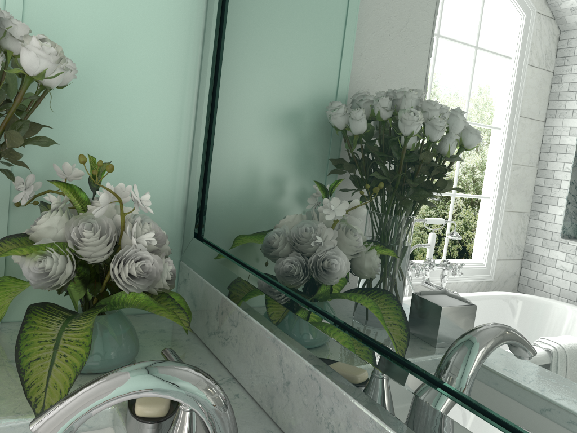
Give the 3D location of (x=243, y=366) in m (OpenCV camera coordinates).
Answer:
(-0.08, 0.31, 0.91)

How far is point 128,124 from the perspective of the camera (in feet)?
3.76

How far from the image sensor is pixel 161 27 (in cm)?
115

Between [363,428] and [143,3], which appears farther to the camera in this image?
[143,3]

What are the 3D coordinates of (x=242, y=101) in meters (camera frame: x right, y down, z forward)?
(-0.09, -0.19, 1.02)

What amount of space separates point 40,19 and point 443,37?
85 cm

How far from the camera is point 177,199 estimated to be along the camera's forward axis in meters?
1.23

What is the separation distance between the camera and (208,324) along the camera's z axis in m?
1.06

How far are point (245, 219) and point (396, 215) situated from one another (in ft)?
1.39

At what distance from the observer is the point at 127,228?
2.83 feet

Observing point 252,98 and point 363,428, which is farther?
point 252,98

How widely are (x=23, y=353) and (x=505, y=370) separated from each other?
66cm

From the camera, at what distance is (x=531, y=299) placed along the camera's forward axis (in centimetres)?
45

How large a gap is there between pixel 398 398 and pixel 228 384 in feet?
1.45

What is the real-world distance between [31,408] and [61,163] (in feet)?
1.70

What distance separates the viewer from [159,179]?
120 centimetres

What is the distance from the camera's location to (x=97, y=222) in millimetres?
867

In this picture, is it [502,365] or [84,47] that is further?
[84,47]

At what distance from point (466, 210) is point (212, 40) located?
813 mm

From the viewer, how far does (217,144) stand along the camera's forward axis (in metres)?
1.12

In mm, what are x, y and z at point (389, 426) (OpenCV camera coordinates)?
(118, 269, 581)

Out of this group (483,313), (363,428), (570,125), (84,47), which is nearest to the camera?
(570,125)

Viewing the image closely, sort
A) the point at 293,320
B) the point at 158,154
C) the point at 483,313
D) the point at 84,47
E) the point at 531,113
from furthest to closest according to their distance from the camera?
the point at 158,154 > the point at 84,47 > the point at 293,320 > the point at 483,313 > the point at 531,113
